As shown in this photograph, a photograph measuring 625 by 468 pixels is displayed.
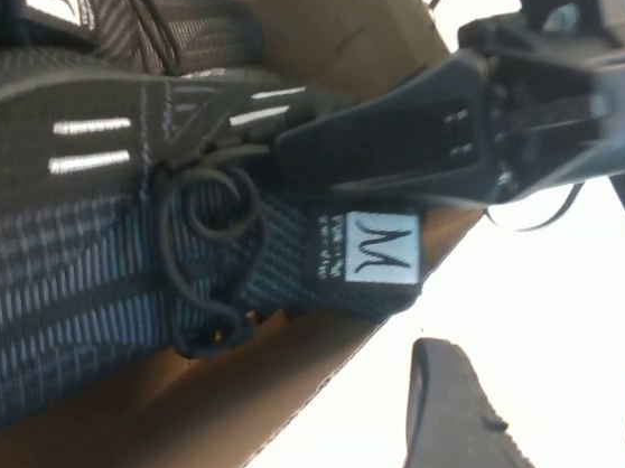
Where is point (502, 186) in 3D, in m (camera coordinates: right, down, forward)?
(0.059, -0.015, 0.215)

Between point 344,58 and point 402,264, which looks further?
point 344,58

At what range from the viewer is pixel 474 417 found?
8.3 centimetres

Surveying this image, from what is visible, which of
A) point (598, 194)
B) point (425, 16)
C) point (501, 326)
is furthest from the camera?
point (598, 194)

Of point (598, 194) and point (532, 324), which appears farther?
point (598, 194)

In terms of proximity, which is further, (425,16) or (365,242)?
(425,16)

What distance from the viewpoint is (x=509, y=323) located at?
54.4 cm

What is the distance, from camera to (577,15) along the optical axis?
0.812ft

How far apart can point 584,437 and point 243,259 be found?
0.452 meters

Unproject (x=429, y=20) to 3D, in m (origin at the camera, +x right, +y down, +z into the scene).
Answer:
(0.057, -0.105, 0.340)

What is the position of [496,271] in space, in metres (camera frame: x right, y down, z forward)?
(0.149, 0.030, 0.554)

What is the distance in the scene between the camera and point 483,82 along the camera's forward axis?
21.2cm

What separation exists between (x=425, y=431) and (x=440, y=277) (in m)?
0.432

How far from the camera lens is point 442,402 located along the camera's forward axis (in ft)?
0.283

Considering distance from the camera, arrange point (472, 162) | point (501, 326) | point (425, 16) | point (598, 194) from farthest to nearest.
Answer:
1. point (598, 194)
2. point (501, 326)
3. point (425, 16)
4. point (472, 162)

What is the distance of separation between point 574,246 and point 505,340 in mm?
173

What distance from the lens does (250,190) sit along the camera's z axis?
0.704 ft

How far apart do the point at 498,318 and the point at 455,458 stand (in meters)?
0.484

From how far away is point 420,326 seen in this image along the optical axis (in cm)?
46.9

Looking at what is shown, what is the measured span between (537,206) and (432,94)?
0.446 metres

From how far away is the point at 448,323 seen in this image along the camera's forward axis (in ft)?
1.613

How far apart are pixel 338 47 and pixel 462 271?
0.226m

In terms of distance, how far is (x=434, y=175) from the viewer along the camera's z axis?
8.57 inches
